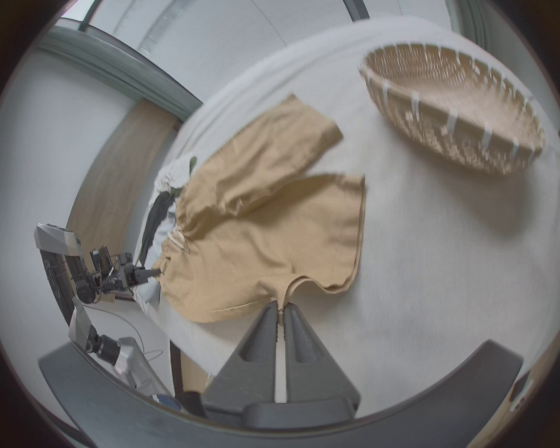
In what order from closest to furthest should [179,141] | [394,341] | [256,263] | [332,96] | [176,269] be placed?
1. [394,341]
2. [256,263]
3. [332,96]
4. [176,269]
5. [179,141]

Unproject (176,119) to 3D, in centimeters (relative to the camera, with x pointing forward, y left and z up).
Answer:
(101.6, 93.0, 94.4)

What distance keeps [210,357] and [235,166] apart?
0.371 meters

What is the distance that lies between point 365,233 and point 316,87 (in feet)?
1.153

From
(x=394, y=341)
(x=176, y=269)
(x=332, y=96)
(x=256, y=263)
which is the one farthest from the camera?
(x=176, y=269)

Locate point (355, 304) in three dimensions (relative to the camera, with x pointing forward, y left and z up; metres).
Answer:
(0.133, -0.078, -0.081)

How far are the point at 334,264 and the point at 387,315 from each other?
2.98 inches

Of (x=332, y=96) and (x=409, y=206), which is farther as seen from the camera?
(x=332, y=96)

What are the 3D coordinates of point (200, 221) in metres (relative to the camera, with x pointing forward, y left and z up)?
(0.289, 0.162, 0.008)

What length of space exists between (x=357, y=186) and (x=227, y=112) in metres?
0.596

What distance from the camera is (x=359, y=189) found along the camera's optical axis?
16.1cm

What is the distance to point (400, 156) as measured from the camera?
5.60 inches

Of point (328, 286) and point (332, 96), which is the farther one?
point (332, 96)

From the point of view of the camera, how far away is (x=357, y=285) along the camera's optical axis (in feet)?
0.453

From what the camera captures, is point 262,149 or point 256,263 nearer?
point 256,263

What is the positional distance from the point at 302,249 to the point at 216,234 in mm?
175

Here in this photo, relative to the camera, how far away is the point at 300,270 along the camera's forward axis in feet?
0.542

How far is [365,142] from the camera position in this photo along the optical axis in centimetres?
17.3

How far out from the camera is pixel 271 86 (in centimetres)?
38.6

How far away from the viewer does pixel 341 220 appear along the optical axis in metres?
0.162

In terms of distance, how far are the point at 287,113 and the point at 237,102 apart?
358 mm

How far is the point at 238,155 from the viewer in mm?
310

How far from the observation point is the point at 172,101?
847mm
